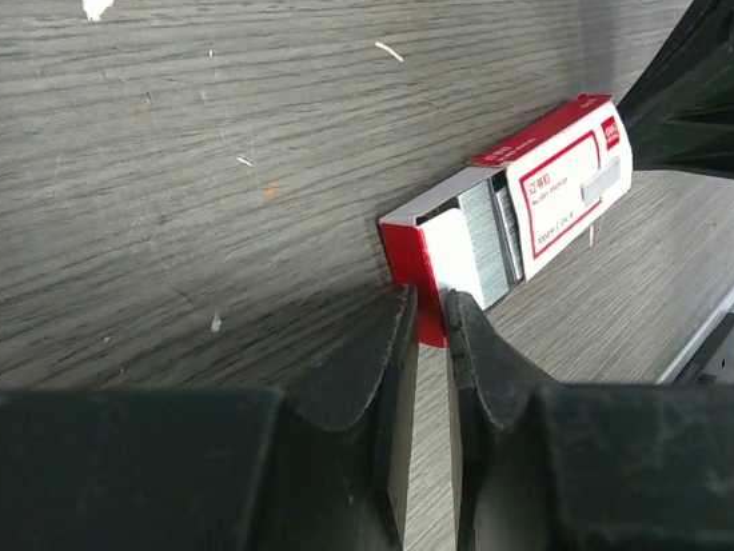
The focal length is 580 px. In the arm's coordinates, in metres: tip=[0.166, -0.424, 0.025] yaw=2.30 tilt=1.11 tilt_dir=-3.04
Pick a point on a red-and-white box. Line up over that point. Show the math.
Red-and-white box: at (473, 238)
Where the gripper would land: (402, 299)
Offset right in the picture ≈ 0.011 m
Offset up in the picture ≈ 0.017 m
Picture right, in the arm's axes = (cos(yaw), sin(yaw)) = (cos(2.30), sin(2.30)) = (-0.666, 0.746)
Picture up, in the arm's axes = (-sin(yaw), cos(yaw)) = (-0.746, -0.666)
Move = offset right × picture right + offset up × picture up = 0.011 × (-0.666, 0.746) + 0.017 × (-0.746, -0.666) = (-0.020, -0.003) m
New position = tip + move = (0.166, -0.424) + (-0.020, -0.003) = (0.146, -0.427) m
Distance to move = √((-0.020)² + (-0.003)²) = 0.02022 m
Lined up already (within 0.02 m)? 0.02022 ≥ 0.02, so no
